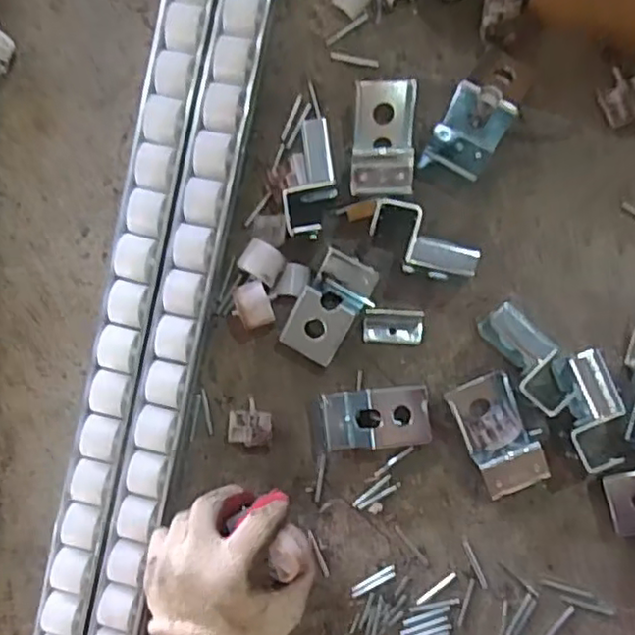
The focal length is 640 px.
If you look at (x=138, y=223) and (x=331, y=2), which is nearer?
(x=138, y=223)

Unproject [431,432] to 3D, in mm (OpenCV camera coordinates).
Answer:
(86, 92, 498)

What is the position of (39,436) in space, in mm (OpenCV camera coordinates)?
(-240, 103, 515)

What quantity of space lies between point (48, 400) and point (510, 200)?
0.405m

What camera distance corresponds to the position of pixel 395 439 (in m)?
0.476

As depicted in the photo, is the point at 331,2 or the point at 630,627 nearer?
the point at 630,627

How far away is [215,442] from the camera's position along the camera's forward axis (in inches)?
20.08

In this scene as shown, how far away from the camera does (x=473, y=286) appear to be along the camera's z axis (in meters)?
0.521

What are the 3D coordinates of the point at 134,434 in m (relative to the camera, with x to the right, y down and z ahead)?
(-0.142, 0.092, 0.473)

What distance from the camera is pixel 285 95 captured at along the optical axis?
545 mm

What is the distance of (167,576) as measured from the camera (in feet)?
1.310

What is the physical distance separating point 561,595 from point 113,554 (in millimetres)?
345

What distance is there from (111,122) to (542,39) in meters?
0.340

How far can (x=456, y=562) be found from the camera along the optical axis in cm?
48.7

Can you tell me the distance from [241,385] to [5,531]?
0.805ft

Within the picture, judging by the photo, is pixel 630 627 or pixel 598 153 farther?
pixel 598 153

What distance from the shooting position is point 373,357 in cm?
51.3

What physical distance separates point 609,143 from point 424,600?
371 mm

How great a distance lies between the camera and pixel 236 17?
51.7cm

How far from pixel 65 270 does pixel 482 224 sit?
1.114 ft

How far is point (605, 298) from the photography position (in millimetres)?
514
